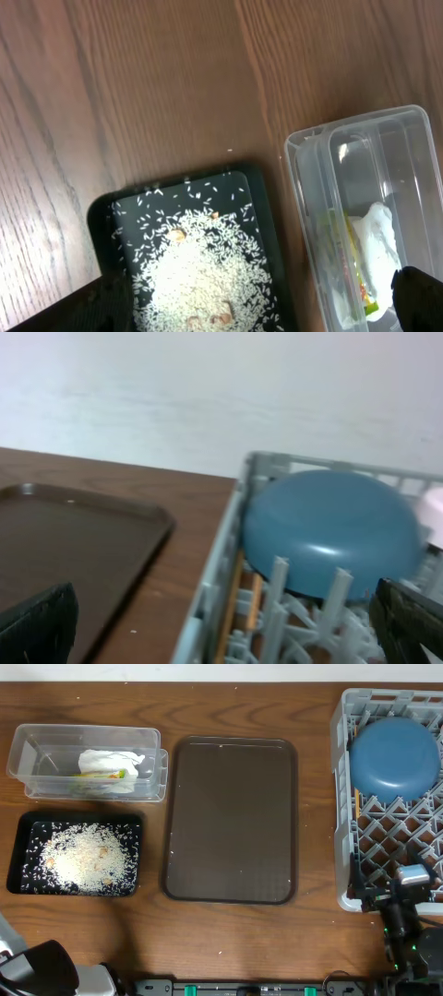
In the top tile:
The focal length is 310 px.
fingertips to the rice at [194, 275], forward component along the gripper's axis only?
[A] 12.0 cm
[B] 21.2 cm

[B]

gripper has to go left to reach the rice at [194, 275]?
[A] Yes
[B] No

[A]

